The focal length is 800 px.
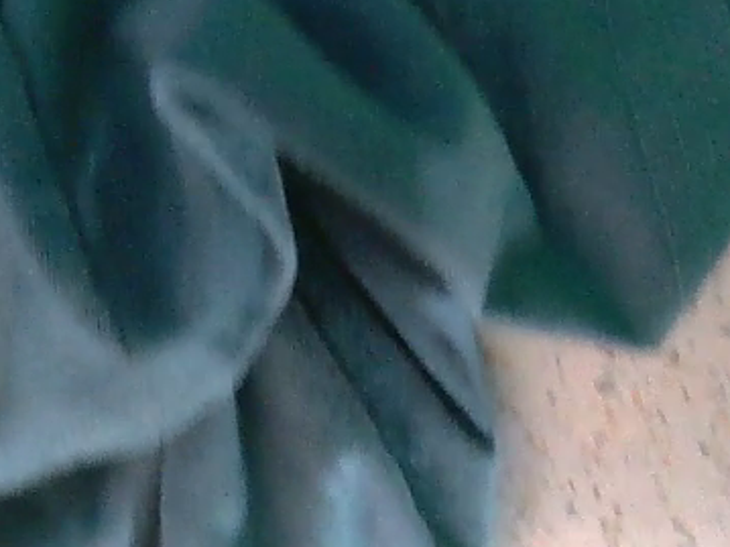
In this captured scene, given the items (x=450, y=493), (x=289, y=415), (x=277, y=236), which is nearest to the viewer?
(x=277, y=236)

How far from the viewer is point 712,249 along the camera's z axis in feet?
0.482

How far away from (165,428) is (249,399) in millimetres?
19

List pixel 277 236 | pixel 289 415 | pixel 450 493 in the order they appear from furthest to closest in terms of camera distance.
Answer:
pixel 450 493, pixel 289 415, pixel 277 236

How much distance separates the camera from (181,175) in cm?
12.0

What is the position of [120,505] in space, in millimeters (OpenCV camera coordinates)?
(-42, 40, 136)

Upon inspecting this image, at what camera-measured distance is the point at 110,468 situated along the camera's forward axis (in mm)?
137

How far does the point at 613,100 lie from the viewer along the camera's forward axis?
148mm

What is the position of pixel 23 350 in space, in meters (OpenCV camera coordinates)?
(-0.053, 0.012, 0.122)

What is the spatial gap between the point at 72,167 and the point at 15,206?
11 mm

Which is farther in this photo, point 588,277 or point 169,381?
point 588,277

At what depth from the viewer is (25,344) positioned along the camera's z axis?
0.122m

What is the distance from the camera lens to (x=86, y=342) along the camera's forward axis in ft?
0.384

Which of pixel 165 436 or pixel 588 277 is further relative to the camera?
pixel 588 277

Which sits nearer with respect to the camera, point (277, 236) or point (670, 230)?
point (277, 236)

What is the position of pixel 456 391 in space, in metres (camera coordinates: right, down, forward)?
(0.019, 0.024, 0.162)

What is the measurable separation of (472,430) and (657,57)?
0.260ft

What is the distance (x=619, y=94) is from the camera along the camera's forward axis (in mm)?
148

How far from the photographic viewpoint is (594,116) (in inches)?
5.85

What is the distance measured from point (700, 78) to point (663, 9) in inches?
0.56

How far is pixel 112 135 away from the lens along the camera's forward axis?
12.6cm

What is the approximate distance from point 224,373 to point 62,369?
25 millimetres

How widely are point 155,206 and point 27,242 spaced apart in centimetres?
1.9
